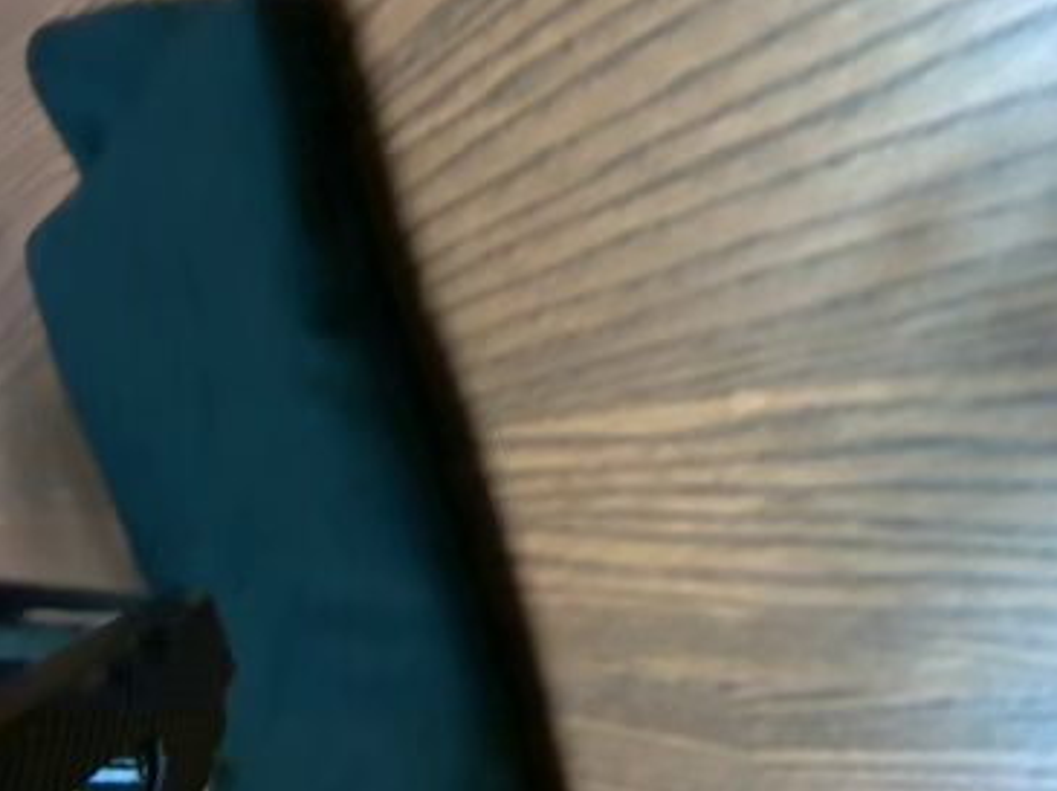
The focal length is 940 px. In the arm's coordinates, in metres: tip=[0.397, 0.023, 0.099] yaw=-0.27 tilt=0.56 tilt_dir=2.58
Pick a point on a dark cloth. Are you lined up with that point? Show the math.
Dark cloth: at (218, 262)
Spot straight below the gripper: (950, 351)
Offset right in the picture ≈ -0.195 m
Offset up in the picture ≈ -0.002 m
Picture right, in the arm's axes = (cos(yaw), sin(yaw)) = (cos(-0.27), sin(-0.27)) = (0.964, -0.267)
Picture up, in the arm's axes = (-sin(yaw), cos(yaw)) = (0.267, 0.964)
Move = offset right × picture right + offset up × picture up = -0.195 × (0.964, -0.267) + (-0.002) × (0.267, 0.964) = (-0.189, 0.050) m
Target = tip + move = (0.397, 0.023) + (-0.189, 0.050) = (0.208, 0.073) m
Length of the move = √((-0.189)² + 0.050²) = 0.196 m
Lined up (within 0.02 m)? 0.196 ≥ 0.02, so no
